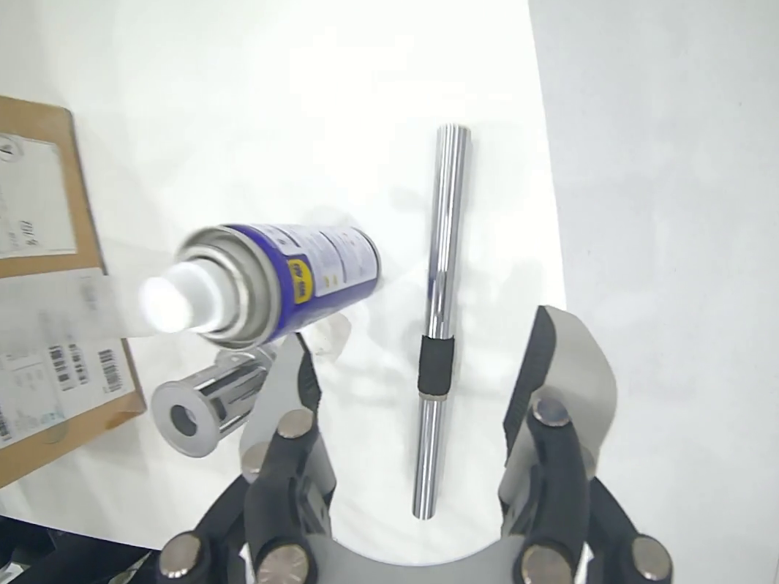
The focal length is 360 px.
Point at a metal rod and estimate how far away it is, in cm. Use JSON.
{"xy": [443, 252], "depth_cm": 17.8}
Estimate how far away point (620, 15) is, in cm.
60.2
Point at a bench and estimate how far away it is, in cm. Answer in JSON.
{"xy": [265, 75], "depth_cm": 18.8}
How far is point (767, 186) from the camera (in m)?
0.60
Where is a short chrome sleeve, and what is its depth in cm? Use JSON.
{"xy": [196, 402], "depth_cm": 18.5}
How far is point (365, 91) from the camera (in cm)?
17.8
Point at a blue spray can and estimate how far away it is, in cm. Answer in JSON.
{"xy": [304, 275], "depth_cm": 13.2}
